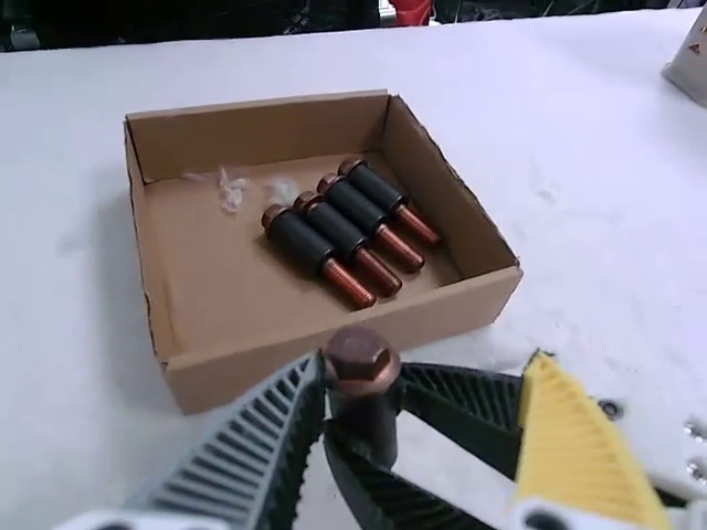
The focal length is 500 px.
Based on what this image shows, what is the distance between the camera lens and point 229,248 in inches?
10.61

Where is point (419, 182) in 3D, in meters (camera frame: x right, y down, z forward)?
(0.039, -0.050, 0.299)

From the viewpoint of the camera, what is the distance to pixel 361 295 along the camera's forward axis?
0.249m

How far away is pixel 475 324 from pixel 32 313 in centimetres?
21.3

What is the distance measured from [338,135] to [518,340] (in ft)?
0.545

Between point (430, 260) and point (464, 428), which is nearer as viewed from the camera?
point (464, 428)

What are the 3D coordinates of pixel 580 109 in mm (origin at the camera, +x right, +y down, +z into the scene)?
(183, -126, 405)

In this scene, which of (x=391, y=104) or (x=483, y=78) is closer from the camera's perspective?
(x=391, y=104)

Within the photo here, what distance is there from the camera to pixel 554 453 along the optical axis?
92 millimetres

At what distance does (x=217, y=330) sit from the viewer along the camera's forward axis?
0.236m

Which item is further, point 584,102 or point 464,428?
point 584,102

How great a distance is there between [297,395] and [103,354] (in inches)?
5.99

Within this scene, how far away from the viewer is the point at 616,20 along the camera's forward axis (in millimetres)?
521

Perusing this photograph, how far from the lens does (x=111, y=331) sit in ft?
0.765

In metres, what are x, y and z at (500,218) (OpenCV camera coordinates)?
(0.092, -0.030, 0.313)

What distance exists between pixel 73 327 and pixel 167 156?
11.2 centimetres

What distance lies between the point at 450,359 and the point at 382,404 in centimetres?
12.3

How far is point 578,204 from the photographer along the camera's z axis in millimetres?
328

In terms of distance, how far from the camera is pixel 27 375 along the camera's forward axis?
21.4cm

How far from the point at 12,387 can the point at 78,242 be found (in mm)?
87

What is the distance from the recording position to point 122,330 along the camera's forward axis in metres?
0.234

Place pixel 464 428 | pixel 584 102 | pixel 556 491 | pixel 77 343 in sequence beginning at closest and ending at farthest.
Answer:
pixel 556 491 → pixel 464 428 → pixel 77 343 → pixel 584 102

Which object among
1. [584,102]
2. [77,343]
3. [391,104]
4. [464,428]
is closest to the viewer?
[464,428]
